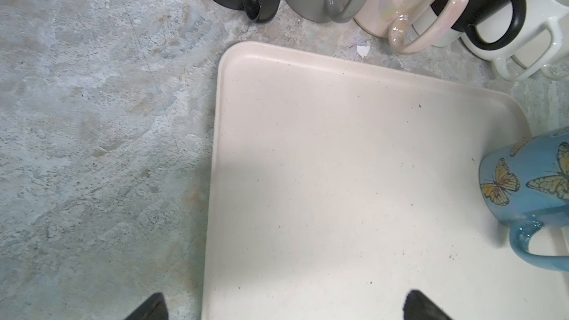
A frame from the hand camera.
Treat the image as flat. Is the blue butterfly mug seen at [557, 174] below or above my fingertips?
Above.

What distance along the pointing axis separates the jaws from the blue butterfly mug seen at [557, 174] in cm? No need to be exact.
Approx. 12 centimetres.

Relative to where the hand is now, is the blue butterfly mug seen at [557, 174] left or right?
Right.

